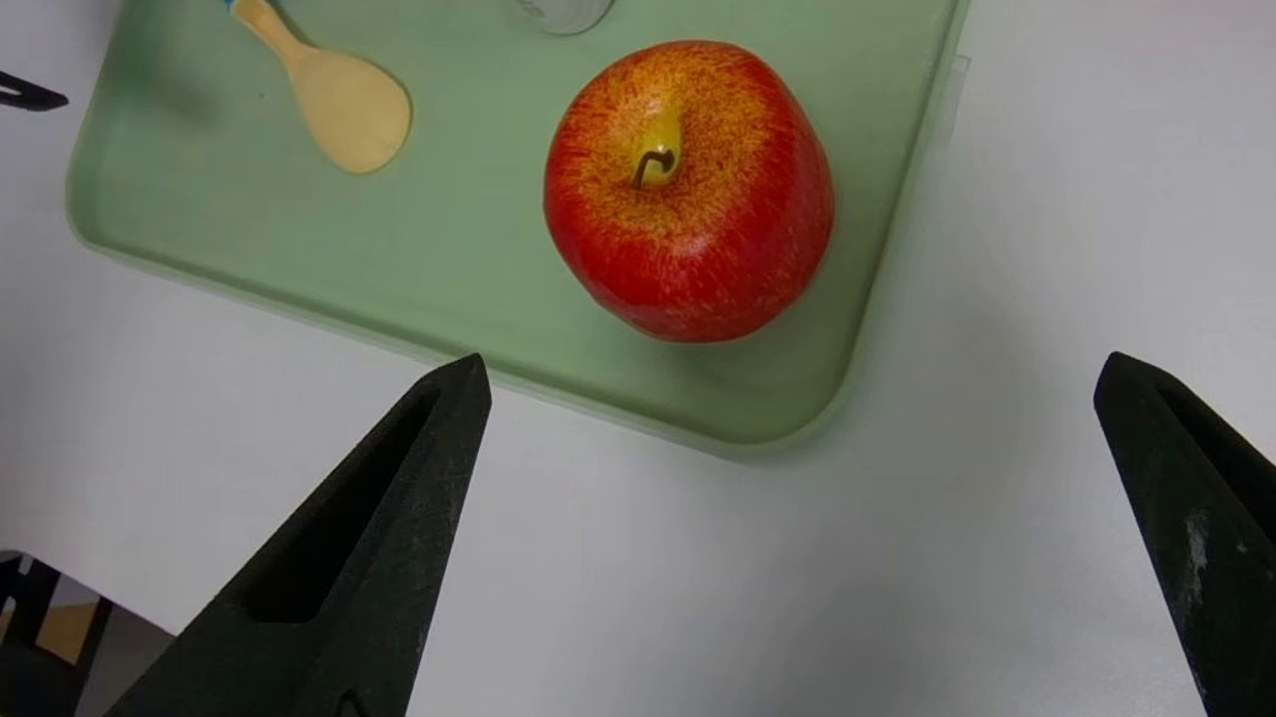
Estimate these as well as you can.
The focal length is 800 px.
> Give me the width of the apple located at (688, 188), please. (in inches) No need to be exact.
3
